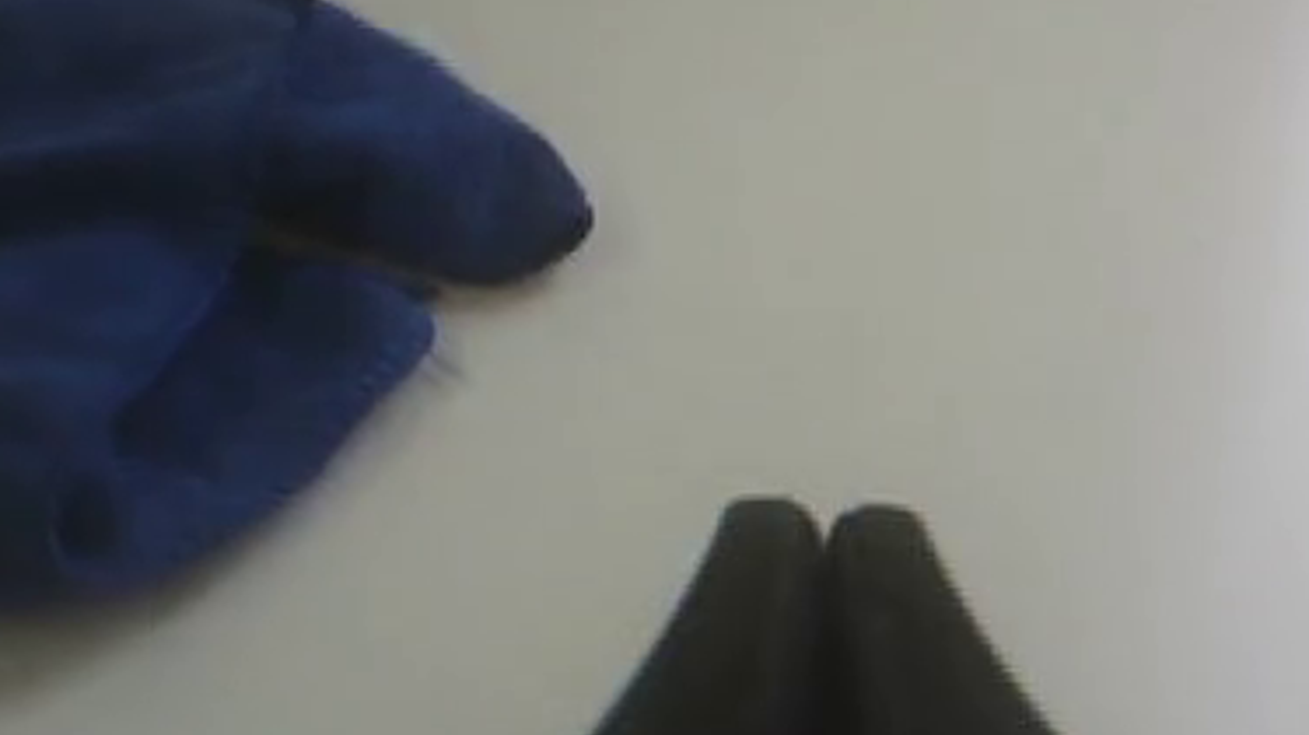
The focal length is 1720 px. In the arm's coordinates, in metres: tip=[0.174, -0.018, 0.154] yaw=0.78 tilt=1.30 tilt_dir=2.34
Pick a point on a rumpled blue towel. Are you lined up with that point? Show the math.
Rumpled blue towel: at (33, 236)
Where the gripper would land if lowered vertically: below the image
Error right in the image ≈ -0.159 m
Error up in the image ≈ 0.220 m
Image right, in the arm's axes = (cos(yaw), sin(yaw)) = (cos(0.78), sin(0.78)) = (0.711, 0.703)
Image up, in the arm's axes = (-sin(yaw), cos(yaw)) = (-0.703, 0.711)
Move = error right · image right + error up · image up = -0.159 · (0.711, 0.703) + 0.220 · (-0.703, 0.711) = (-0.268, 0.045) m
New position = tip + move = (0.174, -0.018) + (-0.268, 0.045) = (-0.094, 0.027) m
Length of the move = √((-0.268)² + 0.045²) = 0.272 m
Lined up (within 0.02 m)? 0.272 ≥ 0.02, so no
